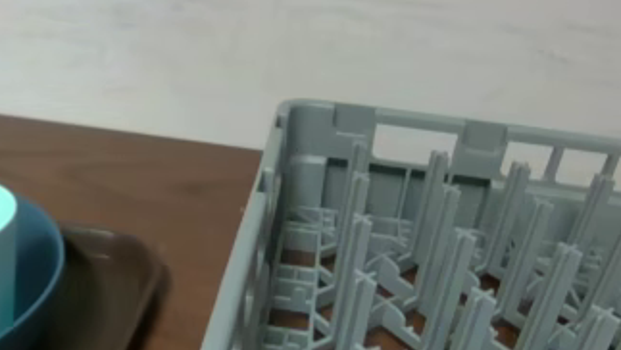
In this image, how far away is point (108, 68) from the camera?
604mm

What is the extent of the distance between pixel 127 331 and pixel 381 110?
0.773 ft

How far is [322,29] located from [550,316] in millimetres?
337

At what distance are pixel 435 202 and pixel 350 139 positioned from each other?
0.248 ft

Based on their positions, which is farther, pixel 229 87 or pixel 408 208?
pixel 229 87

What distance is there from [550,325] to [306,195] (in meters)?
0.201

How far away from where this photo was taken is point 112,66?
0.603 metres

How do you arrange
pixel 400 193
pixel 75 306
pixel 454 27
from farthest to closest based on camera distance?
pixel 454 27
pixel 400 193
pixel 75 306

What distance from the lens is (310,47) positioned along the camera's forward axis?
0.584 meters

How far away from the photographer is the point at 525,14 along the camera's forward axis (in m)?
0.564

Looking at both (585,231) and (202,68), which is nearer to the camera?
(585,231)

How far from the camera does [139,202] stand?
1.642 ft

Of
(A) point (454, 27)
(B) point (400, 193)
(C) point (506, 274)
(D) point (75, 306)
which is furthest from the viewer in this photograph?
(A) point (454, 27)

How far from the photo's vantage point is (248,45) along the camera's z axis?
58.7 centimetres

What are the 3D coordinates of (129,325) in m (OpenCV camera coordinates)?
(-0.106, 0.088, 0.350)

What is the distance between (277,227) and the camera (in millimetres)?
410

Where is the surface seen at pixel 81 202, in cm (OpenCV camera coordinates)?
(-18.4, 2.2, 48.8)

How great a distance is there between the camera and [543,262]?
17.31 inches

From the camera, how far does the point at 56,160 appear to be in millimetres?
550

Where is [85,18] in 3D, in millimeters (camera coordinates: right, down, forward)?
(-212, -147, 586)

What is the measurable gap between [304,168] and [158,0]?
0.752ft

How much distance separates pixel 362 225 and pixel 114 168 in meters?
0.296
